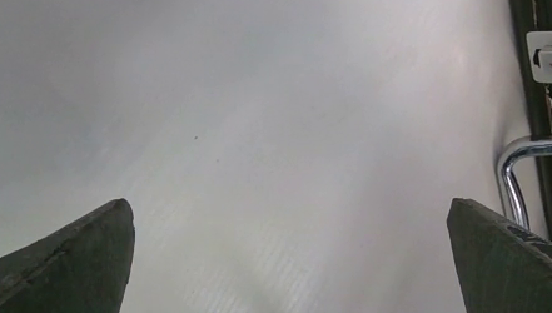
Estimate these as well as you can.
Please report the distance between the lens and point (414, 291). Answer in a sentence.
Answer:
In camera coordinates, point (414, 291) has a depth of 27.1 centimetres.
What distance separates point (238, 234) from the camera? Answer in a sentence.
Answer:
From the lens, point (238, 234) is about 20.1 centimetres away.
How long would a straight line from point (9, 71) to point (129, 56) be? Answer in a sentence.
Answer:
Measured in 3D, the distance from point (9, 71) to point (129, 56) is 3.4 centimetres.
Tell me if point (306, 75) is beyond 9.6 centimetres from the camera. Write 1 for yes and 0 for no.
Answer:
1
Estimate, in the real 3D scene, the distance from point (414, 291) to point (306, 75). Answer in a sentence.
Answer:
The distance of point (414, 291) from point (306, 75) is about 13.3 centimetres.
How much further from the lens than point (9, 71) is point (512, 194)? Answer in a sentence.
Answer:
The depth of point (512, 194) exceeds that of point (9, 71) by 14.7 centimetres.
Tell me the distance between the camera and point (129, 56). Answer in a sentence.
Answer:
The z-distance from the camera to point (129, 56) is 16.5 centimetres.
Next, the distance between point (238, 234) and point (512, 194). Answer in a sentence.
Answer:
Taking depth into account, point (238, 234) and point (512, 194) are 17.3 centimetres apart.
